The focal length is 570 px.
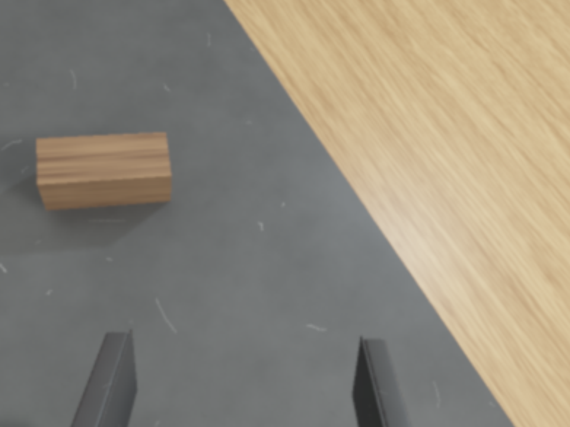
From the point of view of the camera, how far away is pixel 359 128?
1489 millimetres

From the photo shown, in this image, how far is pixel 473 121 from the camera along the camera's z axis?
1.58 meters

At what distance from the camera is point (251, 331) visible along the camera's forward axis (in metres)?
0.34

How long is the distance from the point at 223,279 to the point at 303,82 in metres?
1.24

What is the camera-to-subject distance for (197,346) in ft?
1.09

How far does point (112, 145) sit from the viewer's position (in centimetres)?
35.5

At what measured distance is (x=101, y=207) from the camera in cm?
36.6

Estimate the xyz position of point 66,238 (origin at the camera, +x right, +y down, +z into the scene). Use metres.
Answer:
(-0.137, 0.016, 0.351)

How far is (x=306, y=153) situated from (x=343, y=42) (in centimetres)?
130.2

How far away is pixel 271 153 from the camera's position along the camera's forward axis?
1.355 ft

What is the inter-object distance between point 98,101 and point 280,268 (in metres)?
0.18

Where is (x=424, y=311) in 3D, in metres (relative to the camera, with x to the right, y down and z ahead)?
(0.092, 0.064, 0.374)

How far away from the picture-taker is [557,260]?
1.40m

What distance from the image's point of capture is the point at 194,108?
420mm

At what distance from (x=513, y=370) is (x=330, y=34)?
101.3 cm

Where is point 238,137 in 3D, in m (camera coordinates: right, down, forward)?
(-0.034, -0.055, 0.415)
